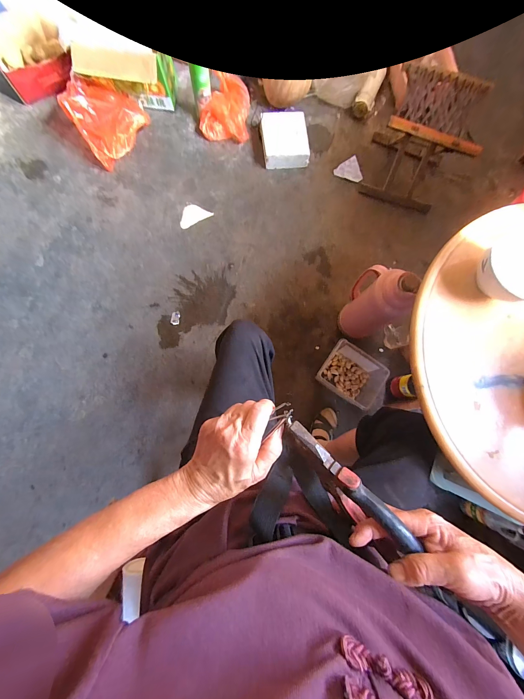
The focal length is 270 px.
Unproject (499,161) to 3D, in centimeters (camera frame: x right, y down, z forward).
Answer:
(95.7, -74.9, 110.8)

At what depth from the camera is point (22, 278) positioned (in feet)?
3.159

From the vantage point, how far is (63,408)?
900mm

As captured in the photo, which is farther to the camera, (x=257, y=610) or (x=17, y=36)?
(x=17, y=36)

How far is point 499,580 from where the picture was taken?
8.01 inches

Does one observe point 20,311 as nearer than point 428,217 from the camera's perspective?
Yes

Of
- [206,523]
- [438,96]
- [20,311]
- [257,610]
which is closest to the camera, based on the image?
[257,610]

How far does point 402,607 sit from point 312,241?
1.037 m

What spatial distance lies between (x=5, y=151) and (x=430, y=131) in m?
1.384

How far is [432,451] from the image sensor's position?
50.9 centimetres

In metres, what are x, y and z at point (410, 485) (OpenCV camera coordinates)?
(0.257, 0.238, 0.447)

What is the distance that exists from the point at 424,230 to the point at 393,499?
3.288ft

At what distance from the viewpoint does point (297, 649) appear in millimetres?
158

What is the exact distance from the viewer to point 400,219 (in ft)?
3.448

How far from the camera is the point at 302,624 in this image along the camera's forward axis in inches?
6.65

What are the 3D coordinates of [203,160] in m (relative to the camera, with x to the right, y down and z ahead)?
(-0.214, -0.691, 1.053)

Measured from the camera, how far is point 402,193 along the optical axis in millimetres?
1035

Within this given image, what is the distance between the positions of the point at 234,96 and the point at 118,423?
1210 millimetres

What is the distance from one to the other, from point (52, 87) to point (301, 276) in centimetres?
104.4

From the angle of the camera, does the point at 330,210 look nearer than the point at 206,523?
No

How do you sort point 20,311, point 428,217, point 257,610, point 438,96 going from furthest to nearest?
point 428,217 > point 20,311 > point 438,96 > point 257,610

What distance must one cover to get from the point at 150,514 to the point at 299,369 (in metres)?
0.758

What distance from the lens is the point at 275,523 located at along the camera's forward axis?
27.0cm
